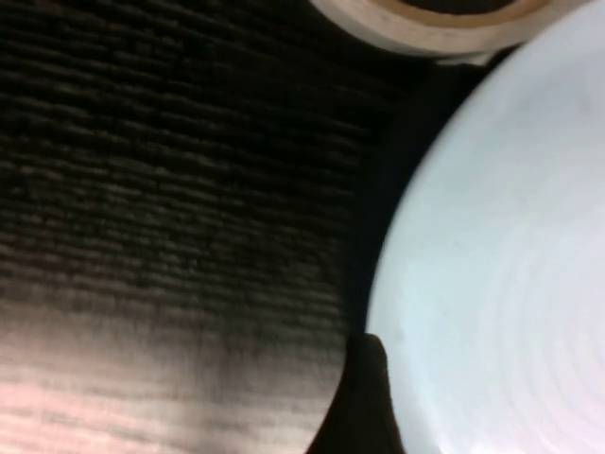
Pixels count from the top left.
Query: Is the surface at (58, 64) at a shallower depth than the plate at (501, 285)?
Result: Yes
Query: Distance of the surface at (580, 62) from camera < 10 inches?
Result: Yes
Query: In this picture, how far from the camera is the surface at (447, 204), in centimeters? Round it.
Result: 16 centimeters from the camera.
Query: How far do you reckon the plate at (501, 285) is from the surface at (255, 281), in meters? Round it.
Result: Looks like 0.07 meters.
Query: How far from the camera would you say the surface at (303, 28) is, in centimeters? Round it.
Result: Somewhere near 15 centimeters.
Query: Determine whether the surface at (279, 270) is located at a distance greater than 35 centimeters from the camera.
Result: No
